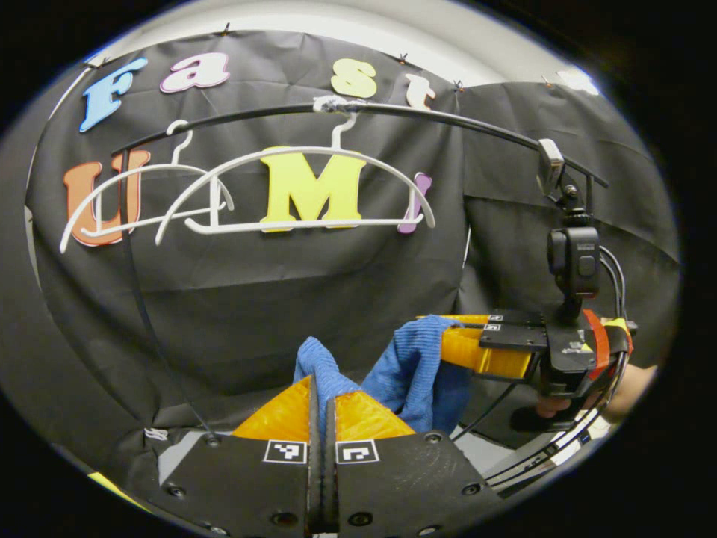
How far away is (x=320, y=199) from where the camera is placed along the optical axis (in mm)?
703

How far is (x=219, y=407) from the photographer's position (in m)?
0.748

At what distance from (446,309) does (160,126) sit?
1449 mm

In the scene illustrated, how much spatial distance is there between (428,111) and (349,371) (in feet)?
3.577

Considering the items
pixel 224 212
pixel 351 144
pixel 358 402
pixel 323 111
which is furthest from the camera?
pixel 351 144

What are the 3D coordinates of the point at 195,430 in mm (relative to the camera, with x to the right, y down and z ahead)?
(-706, 849, 646)

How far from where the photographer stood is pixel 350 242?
799 mm

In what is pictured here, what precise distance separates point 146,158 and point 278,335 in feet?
2.516

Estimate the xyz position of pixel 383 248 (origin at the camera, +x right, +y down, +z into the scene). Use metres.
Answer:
(0.094, -0.086, 0.879)

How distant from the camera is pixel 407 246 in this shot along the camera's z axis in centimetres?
93.5

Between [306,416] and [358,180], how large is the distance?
78.9 cm

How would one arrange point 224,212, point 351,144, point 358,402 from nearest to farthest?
point 358,402 < point 224,212 < point 351,144

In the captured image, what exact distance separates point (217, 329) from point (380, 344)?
692 mm

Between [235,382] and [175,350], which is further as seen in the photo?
[235,382]

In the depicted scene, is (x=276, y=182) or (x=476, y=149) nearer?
(x=276, y=182)

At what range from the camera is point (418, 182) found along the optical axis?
0.876 meters

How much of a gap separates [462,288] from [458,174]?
0.634m

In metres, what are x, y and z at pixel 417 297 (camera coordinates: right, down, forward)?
(0.269, 0.144, 1.043)

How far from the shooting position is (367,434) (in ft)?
0.256

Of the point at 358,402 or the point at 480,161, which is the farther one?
the point at 480,161

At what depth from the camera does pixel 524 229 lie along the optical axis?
0.887m

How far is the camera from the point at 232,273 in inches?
24.25

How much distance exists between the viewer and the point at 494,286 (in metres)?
1.002
